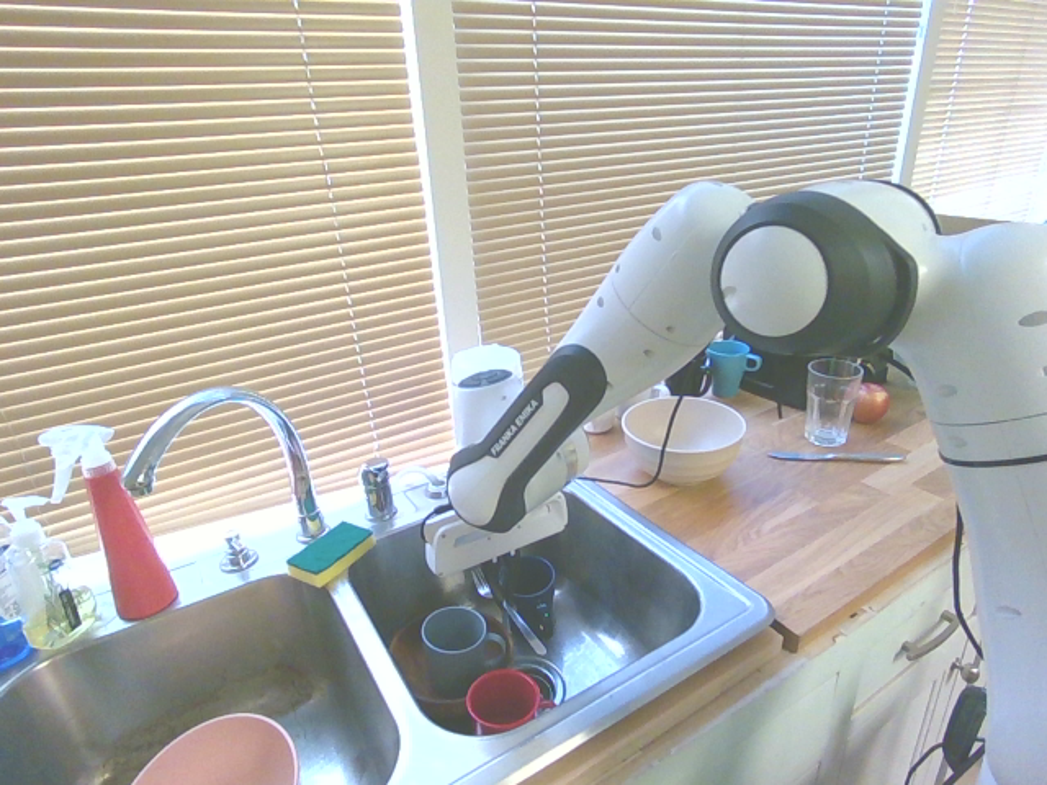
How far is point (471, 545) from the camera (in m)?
0.84
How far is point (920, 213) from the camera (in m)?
0.45
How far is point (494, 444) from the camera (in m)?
0.64
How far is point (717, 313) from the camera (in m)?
0.53
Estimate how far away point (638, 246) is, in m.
0.54
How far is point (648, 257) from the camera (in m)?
0.53
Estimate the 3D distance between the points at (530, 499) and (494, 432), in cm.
9.3
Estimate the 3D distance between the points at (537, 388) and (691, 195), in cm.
21.0
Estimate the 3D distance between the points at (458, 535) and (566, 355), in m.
0.35
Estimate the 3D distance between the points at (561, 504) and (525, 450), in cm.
28.6
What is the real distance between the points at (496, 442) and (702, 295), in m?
0.24
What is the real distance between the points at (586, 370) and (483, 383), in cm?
22.3
